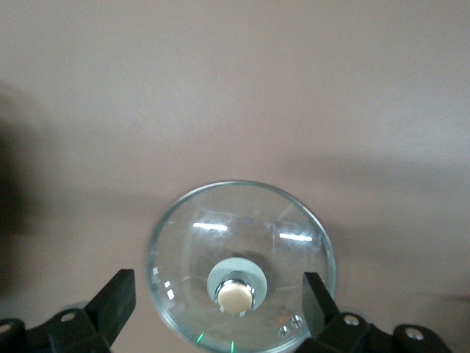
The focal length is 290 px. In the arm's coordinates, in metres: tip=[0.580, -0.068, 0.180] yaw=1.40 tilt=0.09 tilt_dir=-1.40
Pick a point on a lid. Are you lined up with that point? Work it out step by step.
Lid: at (242, 220)
Spot straight below the gripper: (241, 212)
Offset right in the picture ≈ 0.001 m
Offset up in the picture ≈ -0.011 m
Picture right, in the arm's axes = (cos(yaw), sin(yaw)) = (cos(1.40), sin(1.40)) = (0.170, 0.985)
Picture up, in the arm's axes = (-sin(yaw), cos(yaw)) = (-0.985, 0.170)
Move = offset right · picture right + offset up · picture up = 0.001 · (0.170, 0.985) + (-0.011) · (-0.985, 0.170) = (0.011, -0.001) m
Goal = tip + move = (0.580, -0.068) + (0.011, -0.001) = (0.591, -0.069) m
Length of the move = √(0.011² + (-0.001)²) = 0.011 m
Lined up (within 0.02 m)? 0.011 < 0.02, so yes
